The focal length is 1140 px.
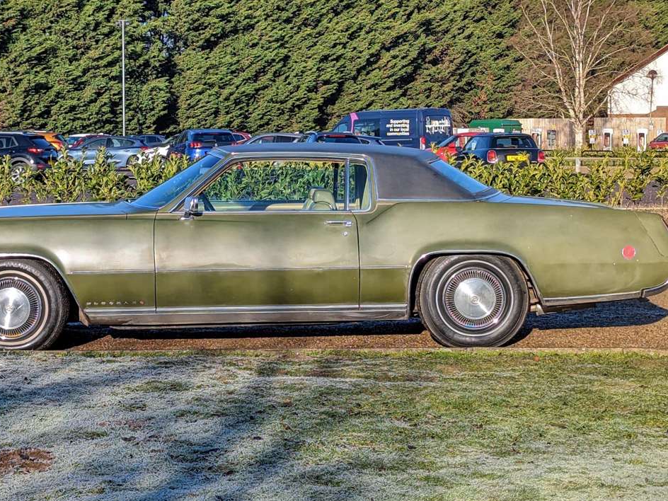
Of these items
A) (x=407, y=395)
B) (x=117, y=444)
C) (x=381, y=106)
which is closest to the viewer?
(x=117, y=444)

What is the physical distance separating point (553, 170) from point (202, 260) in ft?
38.1

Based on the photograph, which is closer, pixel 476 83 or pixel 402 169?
pixel 402 169

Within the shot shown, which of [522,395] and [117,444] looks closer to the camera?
[117,444]

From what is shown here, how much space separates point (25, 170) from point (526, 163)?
831 centimetres

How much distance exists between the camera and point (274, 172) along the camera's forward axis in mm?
8601

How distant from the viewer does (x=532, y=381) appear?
7204 mm

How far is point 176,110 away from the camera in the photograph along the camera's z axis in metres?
61.7

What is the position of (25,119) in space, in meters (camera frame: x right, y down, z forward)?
(-15.07, -6.40, 54.88)

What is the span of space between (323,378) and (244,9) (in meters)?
57.5

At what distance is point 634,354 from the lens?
26.4ft

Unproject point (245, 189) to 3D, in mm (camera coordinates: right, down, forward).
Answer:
(-653, -454, 8429)

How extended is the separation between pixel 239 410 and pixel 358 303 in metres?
2.19

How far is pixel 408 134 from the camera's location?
142ft

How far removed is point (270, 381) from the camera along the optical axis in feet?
23.2

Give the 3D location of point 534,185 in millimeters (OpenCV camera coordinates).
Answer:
(3193, -1046, 18367)

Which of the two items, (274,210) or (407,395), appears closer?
(407,395)

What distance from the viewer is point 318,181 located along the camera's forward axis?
851 centimetres

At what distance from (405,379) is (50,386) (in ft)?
7.19

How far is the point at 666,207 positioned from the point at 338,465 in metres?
15.8

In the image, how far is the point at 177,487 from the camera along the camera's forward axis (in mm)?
4915

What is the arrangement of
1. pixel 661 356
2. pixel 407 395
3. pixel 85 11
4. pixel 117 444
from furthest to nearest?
pixel 85 11 > pixel 661 356 > pixel 407 395 > pixel 117 444

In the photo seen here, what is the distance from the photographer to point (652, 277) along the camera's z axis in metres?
8.56
